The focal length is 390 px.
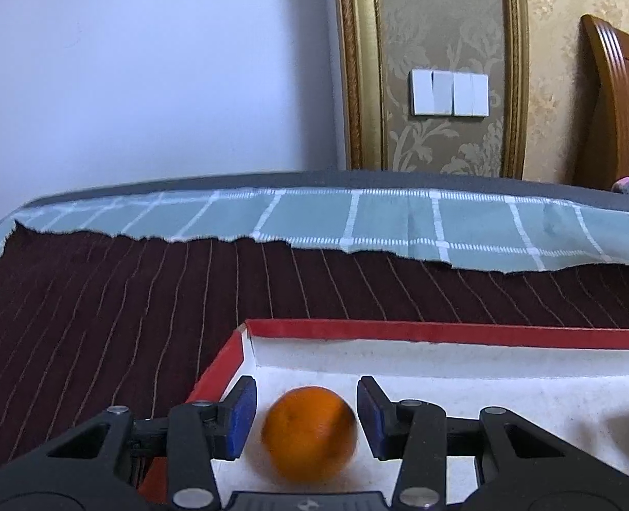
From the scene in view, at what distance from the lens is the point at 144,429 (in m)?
0.089

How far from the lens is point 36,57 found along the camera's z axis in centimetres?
62.0

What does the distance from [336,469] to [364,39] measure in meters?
0.677

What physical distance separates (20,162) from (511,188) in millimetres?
1013

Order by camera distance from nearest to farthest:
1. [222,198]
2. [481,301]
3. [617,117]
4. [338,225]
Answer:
[481,301], [338,225], [222,198], [617,117]

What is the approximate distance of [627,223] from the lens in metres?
0.357

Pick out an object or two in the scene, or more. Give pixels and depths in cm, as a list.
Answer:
- shallow red-rimmed tray (465, 334): 19.0 cm
- orange (310, 434): 12.9 cm
- dark striped cloth (80, 310): 28.0 cm

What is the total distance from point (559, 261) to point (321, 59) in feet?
1.990

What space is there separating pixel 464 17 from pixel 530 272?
0.605 meters

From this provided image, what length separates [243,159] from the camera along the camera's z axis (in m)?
0.804

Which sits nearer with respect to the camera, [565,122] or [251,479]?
[251,479]

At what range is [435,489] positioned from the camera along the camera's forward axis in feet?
0.191

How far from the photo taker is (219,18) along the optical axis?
65.4 centimetres

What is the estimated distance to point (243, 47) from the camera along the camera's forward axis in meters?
0.690

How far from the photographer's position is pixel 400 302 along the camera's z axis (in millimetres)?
264

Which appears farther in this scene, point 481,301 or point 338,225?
point 338,225

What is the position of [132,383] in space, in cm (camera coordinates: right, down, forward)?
(-11.3, 7.7, 20.9)

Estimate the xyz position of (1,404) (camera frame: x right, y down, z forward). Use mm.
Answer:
(-220, 98, 189)
